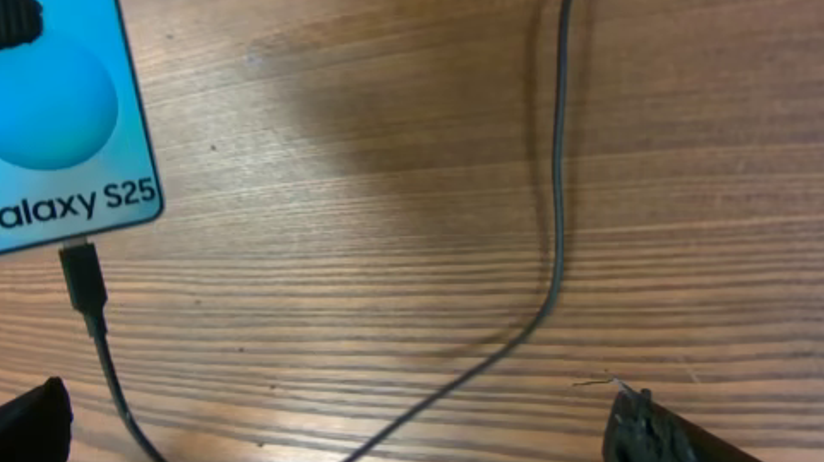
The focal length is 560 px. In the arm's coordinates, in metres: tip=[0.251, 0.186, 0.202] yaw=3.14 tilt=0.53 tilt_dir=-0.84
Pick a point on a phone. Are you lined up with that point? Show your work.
Phone: at (33, 113)
Going straight down, the gripper lands at: (488, 262)
Offset right in the picture ≈ -0.131 m
Offset up in the picture ≈ 0.065 m
Picture right, in the arm's axes = (cos(yaw), sin(yaw)) = (cos(3.14), sin(3.14)) = (-1.000, 0.002)
Picture up, in the arm's axes = (-sin(yaw), cos(yaw)) = (-0.002, -1.000)
Move = offset right × picture right + offset up × picture up = -0.131 × (-1.000, 0.002) + 0.065 × (-0.002, -1.000) = (0.131, -0.065) m
New position = tip + move = (0.251, 0.186) + (0.131, -0.065) = (0.382, 0.121) m
Length of the move = √(0.131² + (-0.065)²) = 0.146 m
Lined up (within 0.02 m)? 0.146 ≥ 0.02, so no
